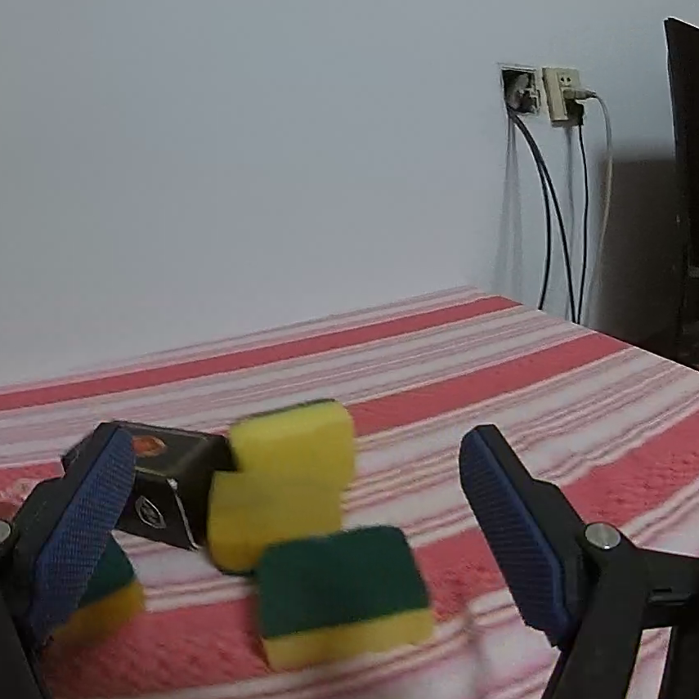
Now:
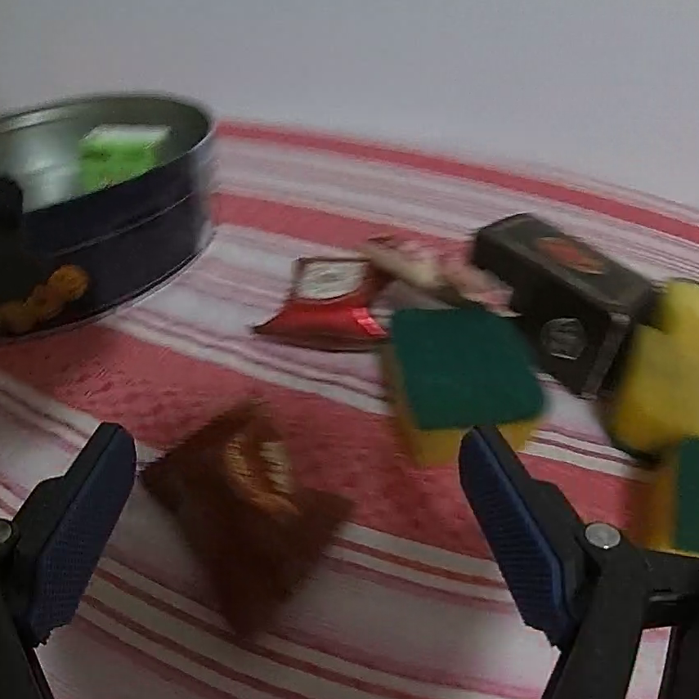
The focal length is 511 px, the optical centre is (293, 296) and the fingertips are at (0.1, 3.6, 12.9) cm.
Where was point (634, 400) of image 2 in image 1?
[213, 539]
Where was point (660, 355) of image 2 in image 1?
[236, 491]
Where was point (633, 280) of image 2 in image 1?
[191, 442]
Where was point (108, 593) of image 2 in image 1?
out of view
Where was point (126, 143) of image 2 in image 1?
out of view
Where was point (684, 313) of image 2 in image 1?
[250, 446]
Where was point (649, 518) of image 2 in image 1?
[256, 623]
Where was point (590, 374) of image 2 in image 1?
[186, 530]
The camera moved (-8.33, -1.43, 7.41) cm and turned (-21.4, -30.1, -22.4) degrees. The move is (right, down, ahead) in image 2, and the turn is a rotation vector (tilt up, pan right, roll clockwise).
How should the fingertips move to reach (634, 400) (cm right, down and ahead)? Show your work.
In image 1: (213, 539)
Lens distortion: too large to triangulate
Depth ~ 18.2 cm
Right of the camera ~ 14.8 cm
Down from the camera ~ 4.5 cm
From the fingertips = (right, down, depth) - fingertips = (14.8, 4.5, 18.2) - (0.1, 3.6, 12.9) = (14.7, 0.9, 5.3) cm
If I closed now, would that point be between the fingertips? no
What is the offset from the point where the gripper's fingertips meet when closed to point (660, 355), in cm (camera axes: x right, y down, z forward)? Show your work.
In image 1: (236, 491)
Lens distortion: too large to triangulate
Depth ~ 19.3 cm
Right of the camera ~ 17.2 cm
Down from the camera ~ 2.8 cm
From the fingertips = (right, down, depth) - fingertips = (17.2, 2.8, 19.3) - (0.1, 3.6, 12.9) = (17.1, -0.8, 6.4) cm
If I closed now, would that point be between the fingertips? no
